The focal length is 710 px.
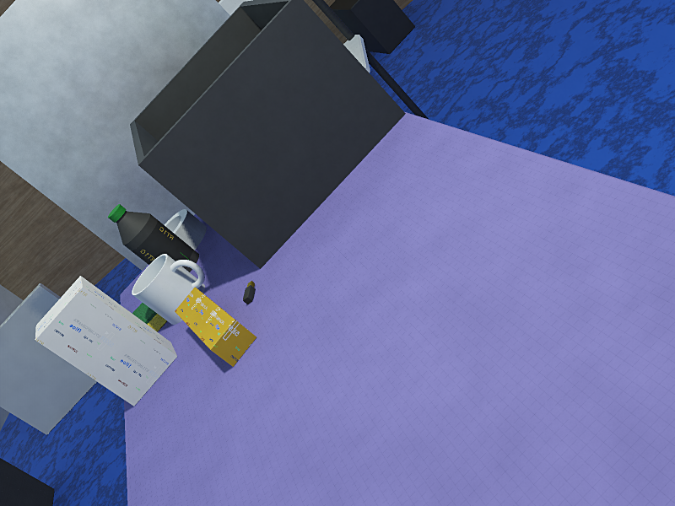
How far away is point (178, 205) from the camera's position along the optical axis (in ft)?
5.820

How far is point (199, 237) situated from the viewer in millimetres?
1293

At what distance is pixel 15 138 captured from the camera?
1.620 m

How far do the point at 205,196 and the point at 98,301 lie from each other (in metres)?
0.201

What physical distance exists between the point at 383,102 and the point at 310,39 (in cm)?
13.4

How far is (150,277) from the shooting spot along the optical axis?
1.132 meters

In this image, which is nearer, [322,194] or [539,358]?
[539,358]

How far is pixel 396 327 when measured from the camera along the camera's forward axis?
26.39 inches

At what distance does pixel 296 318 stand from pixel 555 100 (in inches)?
63.22

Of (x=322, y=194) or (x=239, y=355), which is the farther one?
(x=322, y=194)

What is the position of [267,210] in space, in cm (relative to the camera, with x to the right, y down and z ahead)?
(-9.6, -5.9, 98.2)

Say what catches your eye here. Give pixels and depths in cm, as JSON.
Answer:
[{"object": "plug", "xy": [249, 293], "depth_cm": 95.1}, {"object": "bottle", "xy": [150, 237], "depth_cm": 118.5}, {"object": "box", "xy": [105, 341], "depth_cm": 96.8}]

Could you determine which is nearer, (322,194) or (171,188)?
(171,188)

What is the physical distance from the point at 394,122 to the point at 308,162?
5.31 inches

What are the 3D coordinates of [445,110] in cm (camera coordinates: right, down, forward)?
(40.9, -53.6, 268.0)

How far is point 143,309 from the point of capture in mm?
1173

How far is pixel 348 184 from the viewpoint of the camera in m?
0.981

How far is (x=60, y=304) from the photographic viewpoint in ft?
3.160
